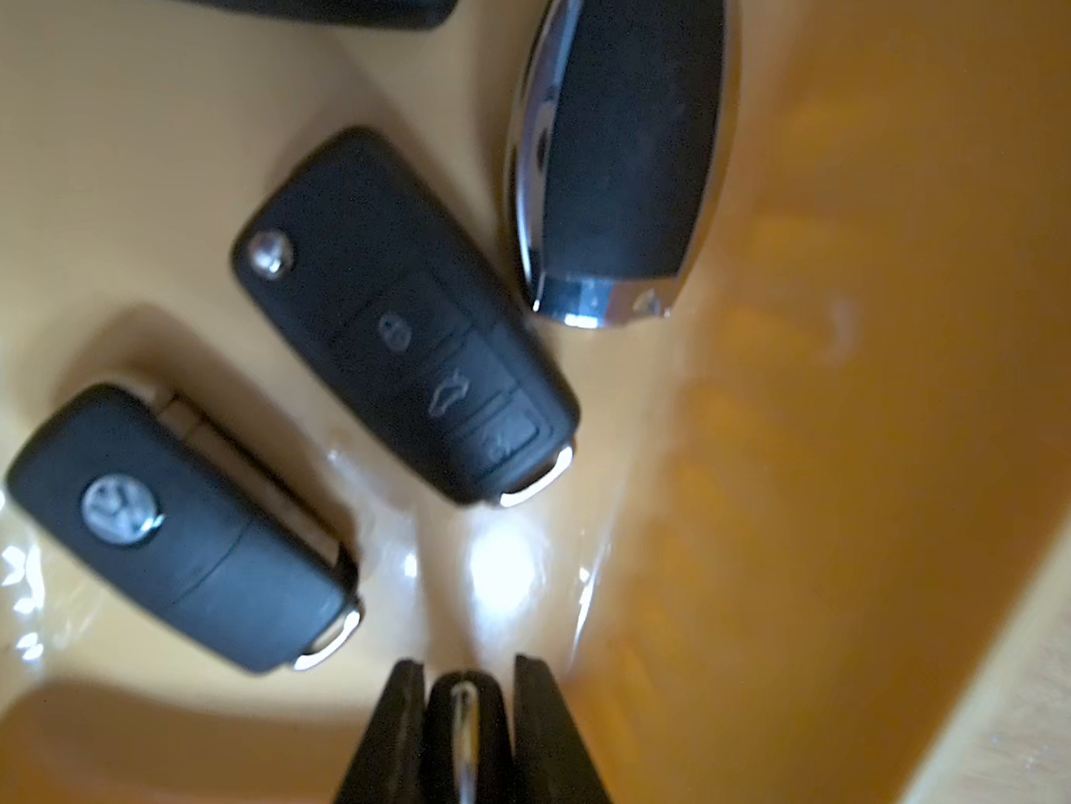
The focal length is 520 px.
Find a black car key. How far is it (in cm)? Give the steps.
Pixel: (361, 267)
Opposite edges: (287, 183), (547, 484)
Apparent span = sqrt((547 - 287)**2 + (484 - 183)**2) = 398 px
True span ~ 6.9 cm
Distance from the camera = focal length * true span / apparent span = 520 * 6.9 / 398 = 9.0 cm
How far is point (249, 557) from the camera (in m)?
0.102
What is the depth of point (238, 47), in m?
0.084
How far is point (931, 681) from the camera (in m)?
0.068
